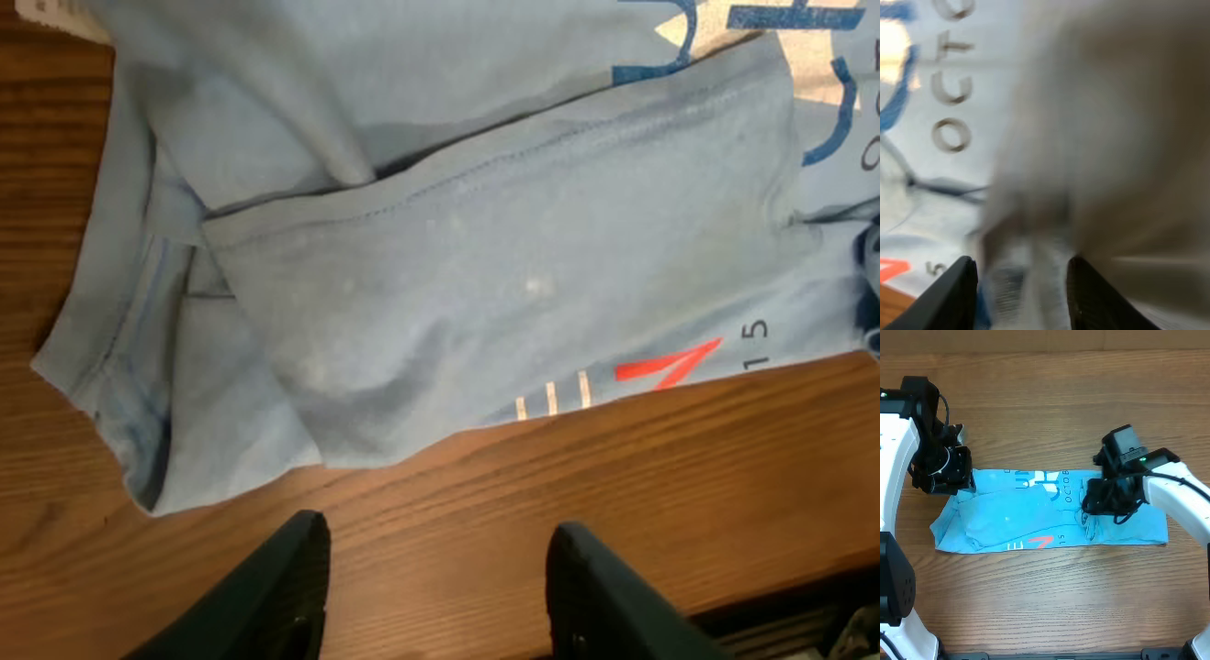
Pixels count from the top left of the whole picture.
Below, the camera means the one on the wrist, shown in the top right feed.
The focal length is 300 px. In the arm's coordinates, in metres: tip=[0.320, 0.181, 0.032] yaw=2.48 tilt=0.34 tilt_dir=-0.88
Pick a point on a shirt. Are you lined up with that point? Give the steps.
Shirt: at (913, 109)
Where the gripper would land: (1044, 226)
Offset right in the image ≈ -0.057 m
Offset up in the image ≈ 0.044 m
Image right, in the arm's axes = (cos(yaw), sin(yaw)) = (cos(2.48), sin(2.48)) = (-0.789, 0.614)
Image up, in the arm's axes = (-sin(yaw), cos(yaw)) = (-0.614, -0.789)
Move = offset right · image right + offset up · image up = -0.057 · (-0.789, 0.614) + 0.044 · (-0.614, -0.789) = (0.018, -0.070) m
Target = tip + move = (0.320, 0.181) + (0.018, -0.070) = (0.338, 0.111) m
Length of the move = √(0.018² + (-0.070)²) = 0.072 m
Lined up (within 0.02 m)? 0.072 ≥ 0.02, so no
